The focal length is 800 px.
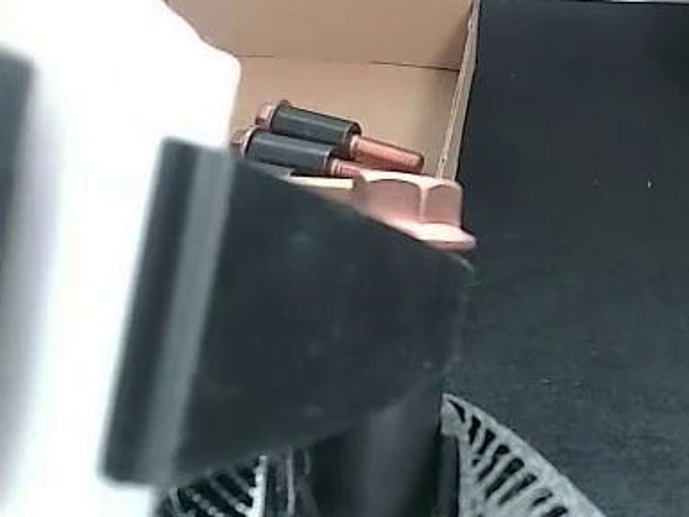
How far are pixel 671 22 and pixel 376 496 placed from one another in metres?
0.401

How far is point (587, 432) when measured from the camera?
239mm

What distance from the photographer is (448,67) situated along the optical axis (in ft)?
1.319

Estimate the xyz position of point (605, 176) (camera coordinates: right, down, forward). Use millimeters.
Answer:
(112, -36, 340)

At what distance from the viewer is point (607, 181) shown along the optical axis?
33.7 cm

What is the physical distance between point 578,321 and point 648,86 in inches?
6.78

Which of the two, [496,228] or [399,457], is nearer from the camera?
[399,457]

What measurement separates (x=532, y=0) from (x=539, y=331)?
261mm

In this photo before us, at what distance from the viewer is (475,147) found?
0.362 meters

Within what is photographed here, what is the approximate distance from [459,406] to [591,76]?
316 millimetres

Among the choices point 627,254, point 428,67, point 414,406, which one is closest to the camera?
point 414,406

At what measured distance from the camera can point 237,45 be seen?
441mm

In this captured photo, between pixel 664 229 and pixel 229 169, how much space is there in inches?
11.28

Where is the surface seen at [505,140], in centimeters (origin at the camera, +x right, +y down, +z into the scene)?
(7.4, -5.4, 36.6)

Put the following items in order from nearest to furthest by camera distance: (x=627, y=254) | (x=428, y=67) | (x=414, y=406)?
(x=414, y=406)
(x=627, y=254)
(x=428, y=67)

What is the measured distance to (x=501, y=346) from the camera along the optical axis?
10.62 inches

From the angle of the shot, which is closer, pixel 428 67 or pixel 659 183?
pixel 659 183

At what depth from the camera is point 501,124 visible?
1.230ft

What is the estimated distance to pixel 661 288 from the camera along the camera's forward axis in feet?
0.934

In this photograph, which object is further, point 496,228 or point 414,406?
point 496,228

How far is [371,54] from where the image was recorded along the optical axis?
41.1 centimetres

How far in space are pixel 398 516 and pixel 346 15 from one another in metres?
0.326

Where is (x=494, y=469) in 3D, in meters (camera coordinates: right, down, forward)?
(0.021, 0.029, 0.108)
